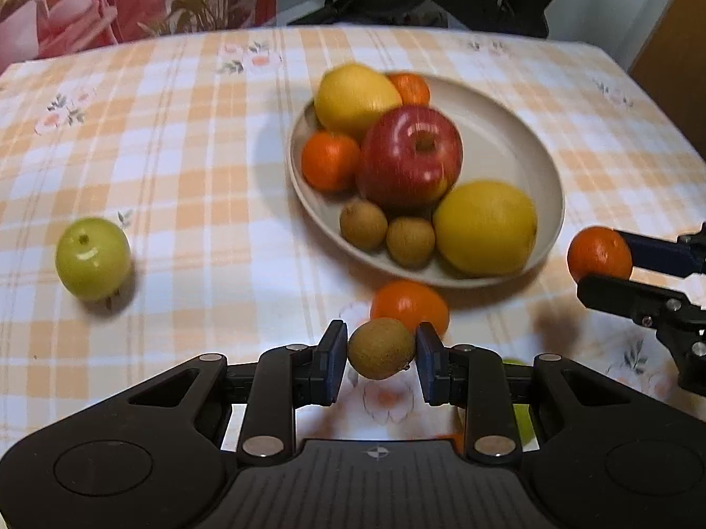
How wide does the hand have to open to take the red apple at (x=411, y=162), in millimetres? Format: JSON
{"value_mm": 59}
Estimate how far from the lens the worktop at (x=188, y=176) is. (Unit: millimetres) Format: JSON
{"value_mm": 250}
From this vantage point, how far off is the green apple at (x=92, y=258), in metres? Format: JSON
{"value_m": 0.17}
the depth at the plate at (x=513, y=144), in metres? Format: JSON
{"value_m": 0.31}
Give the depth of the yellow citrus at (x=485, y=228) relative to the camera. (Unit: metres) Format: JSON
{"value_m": 0.20}
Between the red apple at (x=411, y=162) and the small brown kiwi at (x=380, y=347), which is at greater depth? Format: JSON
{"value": "red apple"}
